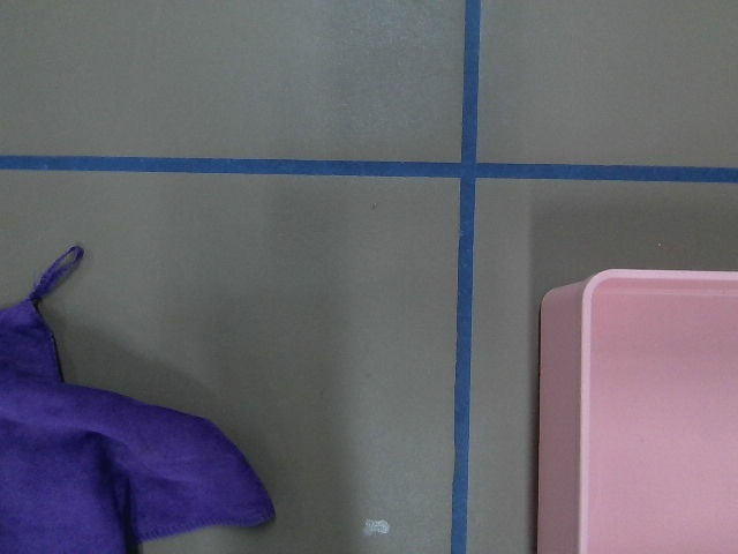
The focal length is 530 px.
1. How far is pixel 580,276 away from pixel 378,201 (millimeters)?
That's roughly 143 millimeters.
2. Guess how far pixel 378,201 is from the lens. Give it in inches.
It's 14.1 inches away.
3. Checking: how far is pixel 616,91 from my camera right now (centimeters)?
I'd estimate 35.5 centimeters.
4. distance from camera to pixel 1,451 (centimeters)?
The depth is 31.5 centimeters.
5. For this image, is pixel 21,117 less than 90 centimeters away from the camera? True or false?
true
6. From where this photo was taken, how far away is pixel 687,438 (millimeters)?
Estimated at 345 millimeters.
